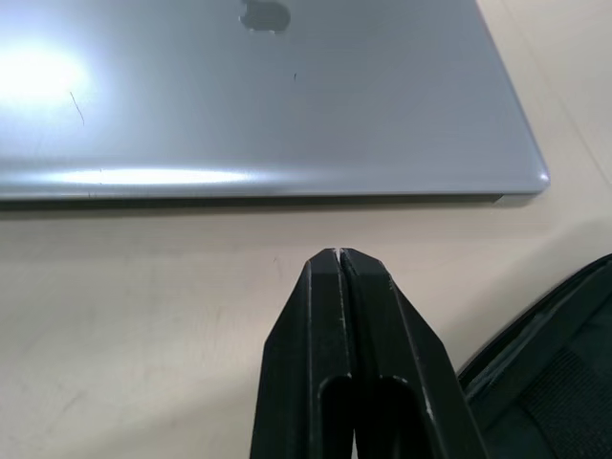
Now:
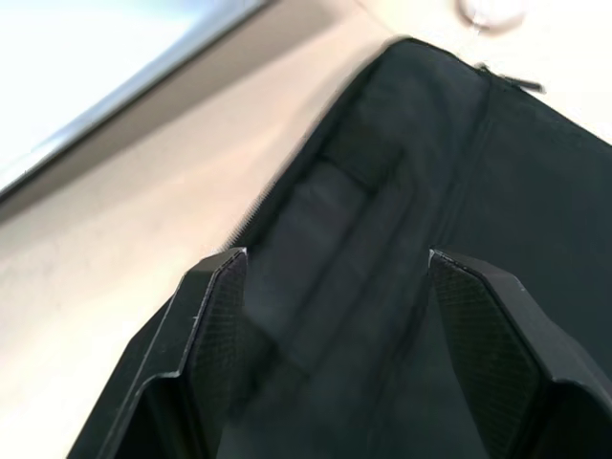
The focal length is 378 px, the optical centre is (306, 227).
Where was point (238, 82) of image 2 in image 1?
[433, 232]
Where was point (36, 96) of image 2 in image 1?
[202, 182]
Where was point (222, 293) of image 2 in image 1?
on the gripper
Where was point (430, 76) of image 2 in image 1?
out of view
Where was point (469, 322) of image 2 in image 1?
on the gripper
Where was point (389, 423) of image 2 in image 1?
out of view
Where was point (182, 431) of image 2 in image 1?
on the gripper
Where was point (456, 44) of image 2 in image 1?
out of view
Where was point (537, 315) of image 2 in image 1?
on the gripper
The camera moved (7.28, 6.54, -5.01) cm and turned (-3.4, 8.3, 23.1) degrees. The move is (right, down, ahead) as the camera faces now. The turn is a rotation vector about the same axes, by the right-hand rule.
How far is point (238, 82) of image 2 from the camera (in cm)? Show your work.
In image 1: (433, 232)
Lens distortion: small
Without the rotation = (433, 232) rotated by (3.4, -8.3, -23.1) degrees = (364, 172)
Parallax in x = 364 - 238 = 126 px
Pixels from centre = 364 - 306 = 58 px
Depth = (focal length × move right - pixels from centre × move ahead) / parallax = (378 × 7.28 - 58 × (-5.01)) / 126 = (2751.84 - (-290.58)) / 126 = 3042.42 / 126 = 24.1 cm
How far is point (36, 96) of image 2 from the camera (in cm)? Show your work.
In image 1: (202, 182)
Lens distortion: small
Without the rotation = (202, 182) rotated by (3.4, -8.3, -23.1) degrees = (126, 215)
Parallax in y = 215 - 96 = 119 px
Pixels from centre = 215 - 227 = -12 px
Depth = (focal length × move down - pixels from centre × move ahead) / parallax = (378 × 6.54 - (-12) × (-5.01)) / 119 = (2472.12 - 60.12) / 119 = 2412 / 119 = 20.3 cm
